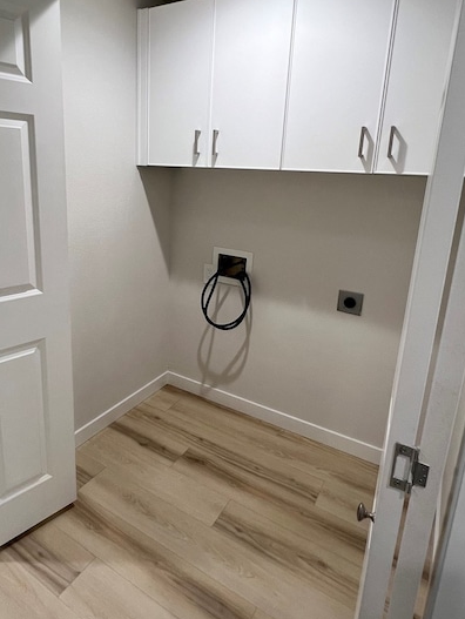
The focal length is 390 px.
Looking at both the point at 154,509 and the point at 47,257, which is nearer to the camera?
the point at 47,257

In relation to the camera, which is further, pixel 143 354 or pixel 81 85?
pixel 143 354

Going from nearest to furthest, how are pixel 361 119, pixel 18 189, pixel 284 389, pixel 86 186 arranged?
pixel 18 189 < pixel 361 119 < pixel 86 186 < pixel 284 389

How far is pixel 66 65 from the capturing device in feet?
5.23

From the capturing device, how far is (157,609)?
1.52 metres

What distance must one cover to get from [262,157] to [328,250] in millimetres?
622

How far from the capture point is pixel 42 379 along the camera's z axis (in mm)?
1562

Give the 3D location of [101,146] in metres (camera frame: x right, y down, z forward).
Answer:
(-0.68, -0.85, 1.86)

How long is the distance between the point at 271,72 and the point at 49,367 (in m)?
1.61

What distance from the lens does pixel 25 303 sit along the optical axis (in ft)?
4.59

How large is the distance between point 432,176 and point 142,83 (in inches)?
71.2

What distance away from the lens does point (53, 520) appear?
5.87 feet

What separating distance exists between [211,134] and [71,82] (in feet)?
2.32

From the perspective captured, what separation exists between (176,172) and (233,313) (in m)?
0.97

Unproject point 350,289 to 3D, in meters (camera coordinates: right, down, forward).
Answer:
(0.60, -0.13, 2.10)

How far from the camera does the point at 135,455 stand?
2.21 meters

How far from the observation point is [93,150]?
1.83 meters

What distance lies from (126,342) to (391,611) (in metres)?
1.82

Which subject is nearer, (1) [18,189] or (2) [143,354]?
(1) [18,189]

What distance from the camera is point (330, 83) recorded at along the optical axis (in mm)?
1584

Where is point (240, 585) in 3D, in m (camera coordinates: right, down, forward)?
(0.01, 1.03, 1.64)

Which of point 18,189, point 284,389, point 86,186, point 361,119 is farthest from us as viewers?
point 284,389

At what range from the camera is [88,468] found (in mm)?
2090
